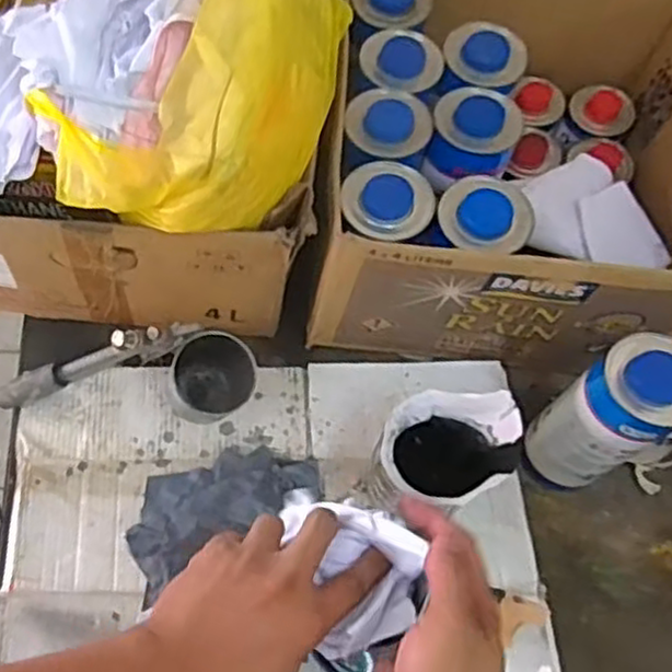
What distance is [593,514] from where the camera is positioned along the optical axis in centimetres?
83.7

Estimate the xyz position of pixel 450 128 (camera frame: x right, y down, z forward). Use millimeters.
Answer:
(98, -193, 757)

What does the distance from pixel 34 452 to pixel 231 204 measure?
13.68 inches

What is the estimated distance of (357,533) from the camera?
48.5 centimetres

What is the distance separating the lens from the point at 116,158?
0.560 meters

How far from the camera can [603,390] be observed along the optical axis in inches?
27.36

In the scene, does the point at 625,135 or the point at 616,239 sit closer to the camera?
the point at 616,239

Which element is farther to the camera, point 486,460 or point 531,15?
point 531,15

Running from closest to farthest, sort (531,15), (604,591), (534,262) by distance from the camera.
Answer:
(534,262) → (604,591) → (531,15)

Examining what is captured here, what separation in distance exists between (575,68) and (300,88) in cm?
44.0

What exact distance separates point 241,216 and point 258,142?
0.238 feet

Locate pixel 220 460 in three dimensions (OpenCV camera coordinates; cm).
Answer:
(-12.5, 13.0, 78.1)

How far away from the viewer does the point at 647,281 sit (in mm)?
719

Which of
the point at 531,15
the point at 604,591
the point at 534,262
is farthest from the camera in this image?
the point at 531,15

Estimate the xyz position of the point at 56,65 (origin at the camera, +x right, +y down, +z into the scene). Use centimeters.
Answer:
(-22.1, -21.2, 57.3)

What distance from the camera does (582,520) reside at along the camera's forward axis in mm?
833

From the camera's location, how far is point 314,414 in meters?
0.817

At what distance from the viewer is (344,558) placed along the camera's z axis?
48.1cm

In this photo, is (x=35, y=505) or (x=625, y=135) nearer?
(x=35, y=505)

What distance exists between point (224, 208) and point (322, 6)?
23.3cm

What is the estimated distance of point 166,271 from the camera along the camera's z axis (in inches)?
28.79

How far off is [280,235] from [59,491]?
34.3 centimetres

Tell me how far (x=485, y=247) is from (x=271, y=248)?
0.184 m
